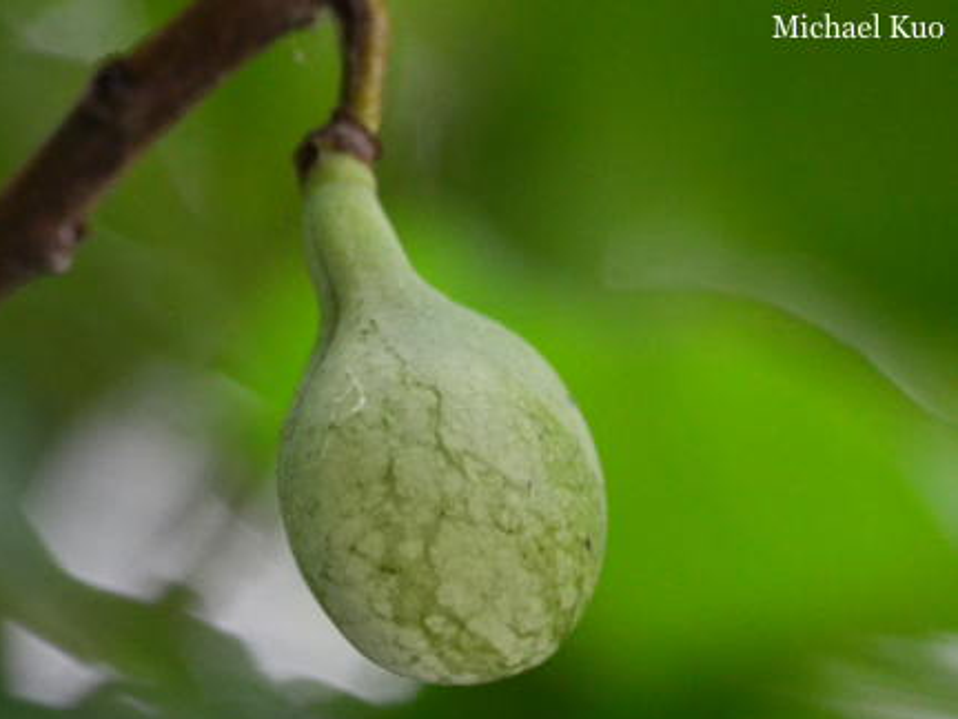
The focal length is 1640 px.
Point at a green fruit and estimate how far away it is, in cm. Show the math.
Position in the image: (431, 464)
Edge pixels: (324, 154), (502, 677)
Size in pixels = √((502 − 324)² + (677 − 154)²) = 552 px
Real size ≈ 4.4 cm
Depth = focal length × real size / size in pixels = 1640 × 4.4 / 552 = 13.1 cm
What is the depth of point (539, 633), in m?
0.131
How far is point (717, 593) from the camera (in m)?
0.183
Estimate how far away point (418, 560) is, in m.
0.128
